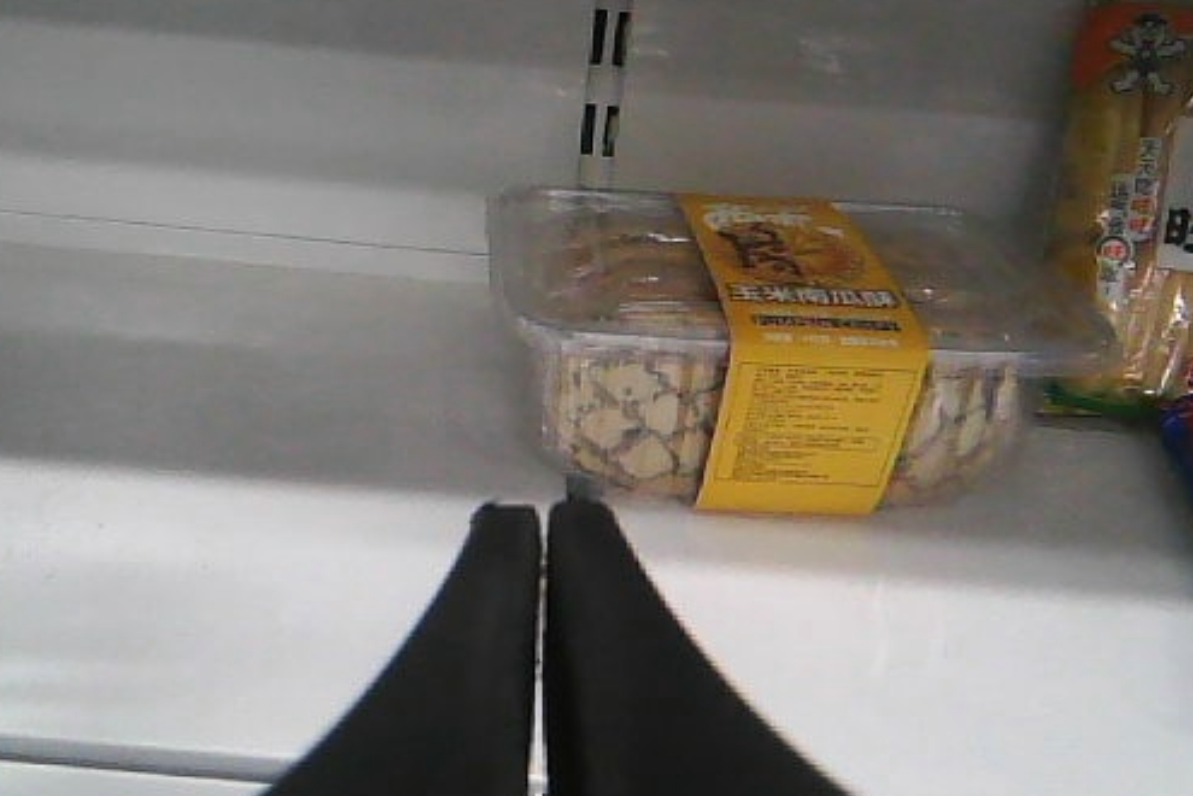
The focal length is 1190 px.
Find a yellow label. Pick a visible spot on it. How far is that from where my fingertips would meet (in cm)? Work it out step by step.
Where the fingertips would meet: pixel (538, 587), depth ≈ 12.0 cm
Yellow label: pixel (827, 343), depth ≈ 41.8 cm
Forward = object depth - fingertip depth = 41.8 - 12.0 = 29.8 cm
Right of the fingertips ≈ 10.2 cm
Down from the fingertips ≈ -1.1 cm
Distance = √(forward² + right² + down²) = √(29.8² + 10.2² + (-1.1)²) = 31.5 cm
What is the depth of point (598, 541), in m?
0.10
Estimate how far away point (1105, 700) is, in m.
0.39
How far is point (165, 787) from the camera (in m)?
0.34
